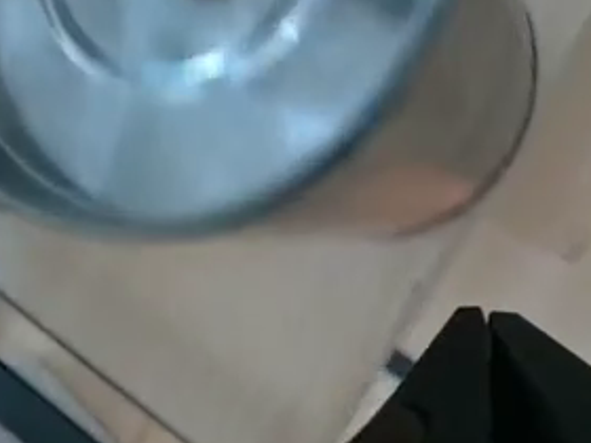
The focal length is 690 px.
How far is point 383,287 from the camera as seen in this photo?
15.7 cm

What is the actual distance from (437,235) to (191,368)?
0.07 metres

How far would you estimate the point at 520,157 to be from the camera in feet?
0.93

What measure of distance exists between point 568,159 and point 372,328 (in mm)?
162

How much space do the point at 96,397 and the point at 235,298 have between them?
22.4 centimetres

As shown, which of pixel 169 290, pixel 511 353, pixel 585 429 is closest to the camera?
pixel 585 429

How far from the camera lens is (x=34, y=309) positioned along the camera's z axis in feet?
0.65

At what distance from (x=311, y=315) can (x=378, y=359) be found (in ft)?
0.06

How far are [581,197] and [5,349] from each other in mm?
305

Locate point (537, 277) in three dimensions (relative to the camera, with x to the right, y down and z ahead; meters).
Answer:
(0.104, 0.024, 0.282)

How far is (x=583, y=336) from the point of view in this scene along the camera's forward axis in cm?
27.4

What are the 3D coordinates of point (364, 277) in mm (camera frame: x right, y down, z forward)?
(16, 13, 159)

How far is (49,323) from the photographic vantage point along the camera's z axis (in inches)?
7.72

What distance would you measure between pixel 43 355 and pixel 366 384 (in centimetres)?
26.7

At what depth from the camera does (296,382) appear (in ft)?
0.54

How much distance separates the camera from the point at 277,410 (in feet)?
0.55

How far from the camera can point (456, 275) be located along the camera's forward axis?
0.30 m

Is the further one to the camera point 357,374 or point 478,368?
point 357,374

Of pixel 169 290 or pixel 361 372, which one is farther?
pixel 169 290

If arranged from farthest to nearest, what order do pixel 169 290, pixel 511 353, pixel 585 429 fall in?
pixel 169 290 → pixel 511 353 → pixel 585 429

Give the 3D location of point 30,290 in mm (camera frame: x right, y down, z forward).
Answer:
(-70, 18, 199)

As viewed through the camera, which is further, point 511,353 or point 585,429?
point 511,353

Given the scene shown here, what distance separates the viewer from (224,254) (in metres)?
0.17
